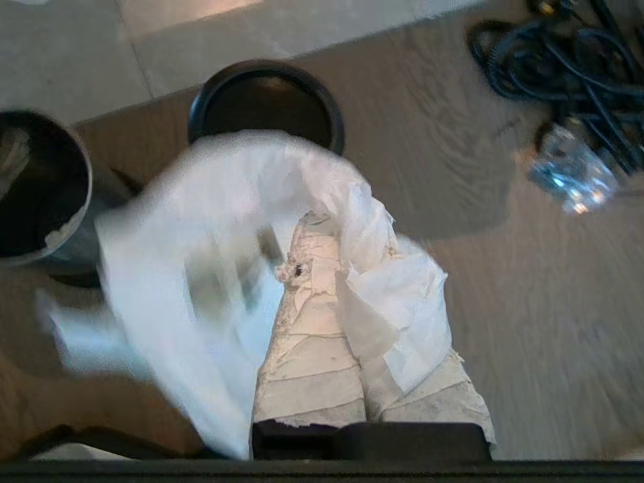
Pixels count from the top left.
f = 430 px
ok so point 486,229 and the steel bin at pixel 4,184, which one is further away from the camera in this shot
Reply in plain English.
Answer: Comparing point 486,229 with the steel bin at pixel 4,184, the object at greater depth is point 486,229.
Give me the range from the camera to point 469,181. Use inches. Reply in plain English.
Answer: In camera coordinates, point 469,181 has a depth of 38.5 inches.
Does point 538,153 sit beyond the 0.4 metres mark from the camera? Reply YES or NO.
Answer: YES.
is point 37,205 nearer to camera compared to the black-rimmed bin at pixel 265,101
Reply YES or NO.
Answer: NO.
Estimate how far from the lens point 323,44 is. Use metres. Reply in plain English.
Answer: From the lens, point 323,44 is about 0.966 metres away.
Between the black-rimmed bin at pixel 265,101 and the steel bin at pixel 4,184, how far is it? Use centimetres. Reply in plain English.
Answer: distance from the steel bin at pixel 4,184 to the black-rimmed bin at pixel 265,101 is roughly 41.0 centimetres
